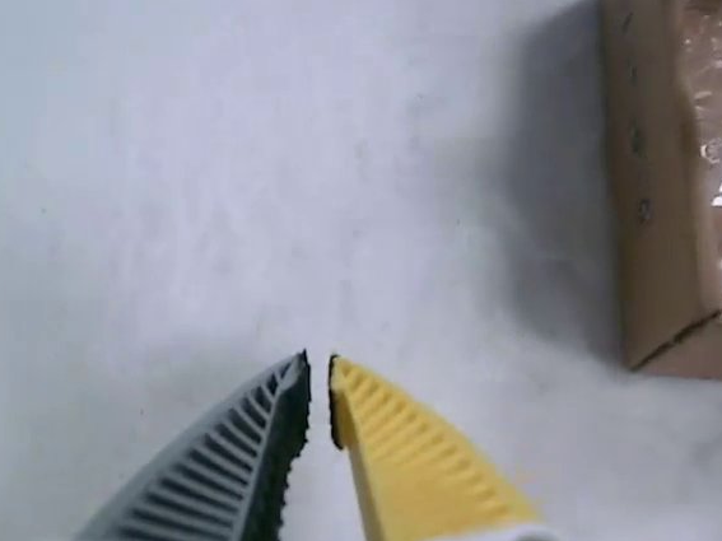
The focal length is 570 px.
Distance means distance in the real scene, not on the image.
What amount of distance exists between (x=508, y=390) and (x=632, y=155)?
7.6 centimetres

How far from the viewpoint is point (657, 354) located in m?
0.144

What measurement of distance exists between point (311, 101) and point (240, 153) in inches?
1.28

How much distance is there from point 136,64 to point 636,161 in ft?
0.589

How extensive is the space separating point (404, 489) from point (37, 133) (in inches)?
7.59

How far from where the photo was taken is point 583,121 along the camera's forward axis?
196mm

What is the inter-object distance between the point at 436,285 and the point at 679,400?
2.88 inches

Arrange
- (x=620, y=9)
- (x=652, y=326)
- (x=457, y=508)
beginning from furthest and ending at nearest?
(x=620, y=9), (x=652, y=326), (x=457, y=508)

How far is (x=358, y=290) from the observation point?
0.178 meters

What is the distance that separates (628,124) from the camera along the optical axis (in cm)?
17.2

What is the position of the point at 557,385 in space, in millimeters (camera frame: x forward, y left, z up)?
(163, -55, -32)

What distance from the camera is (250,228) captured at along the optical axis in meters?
0.190

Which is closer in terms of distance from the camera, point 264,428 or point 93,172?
point 264,428

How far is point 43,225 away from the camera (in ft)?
0.638

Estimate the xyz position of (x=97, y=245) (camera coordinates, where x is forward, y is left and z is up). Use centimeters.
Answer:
(19.0, 8.7, 0.8)

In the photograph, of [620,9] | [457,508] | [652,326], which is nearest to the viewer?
[457,508]

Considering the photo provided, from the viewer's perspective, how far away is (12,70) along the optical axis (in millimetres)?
222

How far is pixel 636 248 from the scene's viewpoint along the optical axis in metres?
0.160

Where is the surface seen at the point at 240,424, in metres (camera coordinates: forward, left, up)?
(0.102, 0.021, -0.027)

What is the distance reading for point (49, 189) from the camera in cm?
20.0

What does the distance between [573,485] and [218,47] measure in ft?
0.631

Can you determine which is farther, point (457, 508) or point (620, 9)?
point (620, 9)

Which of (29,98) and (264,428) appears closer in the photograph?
(264,428)
